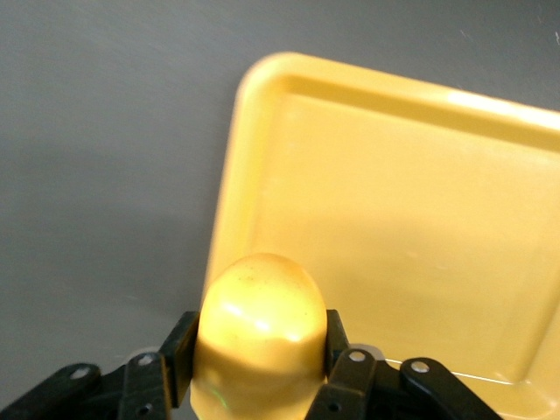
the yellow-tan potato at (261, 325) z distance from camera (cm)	13.7
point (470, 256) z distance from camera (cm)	29.4
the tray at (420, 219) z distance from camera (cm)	28.7
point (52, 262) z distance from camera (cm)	30.6
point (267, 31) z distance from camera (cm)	26.0
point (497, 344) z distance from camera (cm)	31.4
